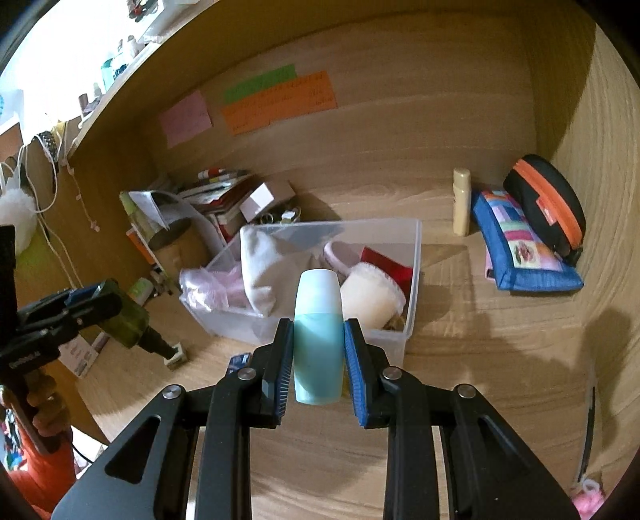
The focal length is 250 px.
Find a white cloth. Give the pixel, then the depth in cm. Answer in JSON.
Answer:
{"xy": [260, 272], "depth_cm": 20.0}

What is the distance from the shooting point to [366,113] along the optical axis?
1.012 ft

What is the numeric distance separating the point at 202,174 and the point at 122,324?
1.306 ft

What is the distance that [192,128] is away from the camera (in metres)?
0.40

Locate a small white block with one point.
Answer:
(178, 357)

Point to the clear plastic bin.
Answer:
(412,288)

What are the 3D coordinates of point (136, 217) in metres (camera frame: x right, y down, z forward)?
(-0.333, -0.090, 0.361)

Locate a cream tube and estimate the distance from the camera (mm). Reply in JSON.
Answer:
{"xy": [460, 206], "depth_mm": 301}

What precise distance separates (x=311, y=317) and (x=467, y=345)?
0.18 meters

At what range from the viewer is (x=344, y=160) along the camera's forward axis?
370mm

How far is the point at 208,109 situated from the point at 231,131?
0.225 feet

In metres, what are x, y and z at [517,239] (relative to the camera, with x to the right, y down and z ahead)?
(0.220, -0.030, 0.204)

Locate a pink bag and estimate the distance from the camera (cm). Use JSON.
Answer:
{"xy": [208, 291], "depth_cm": 22.0}

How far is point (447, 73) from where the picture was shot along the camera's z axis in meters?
0.23

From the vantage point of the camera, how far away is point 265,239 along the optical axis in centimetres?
23.9

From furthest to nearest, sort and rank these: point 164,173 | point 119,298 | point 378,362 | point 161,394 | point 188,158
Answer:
point 164,173
point 188,158
point 119,298
point 378,362
point 161,394

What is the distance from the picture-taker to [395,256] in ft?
1.01

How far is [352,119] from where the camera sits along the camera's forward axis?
1.052 feet

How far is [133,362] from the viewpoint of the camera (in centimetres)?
29.7

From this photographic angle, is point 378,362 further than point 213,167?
No

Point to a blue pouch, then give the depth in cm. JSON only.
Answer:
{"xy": [520, 248], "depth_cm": 19.6}

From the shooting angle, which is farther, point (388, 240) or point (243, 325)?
point (388, 240)

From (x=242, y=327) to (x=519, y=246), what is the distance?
0.31 meters
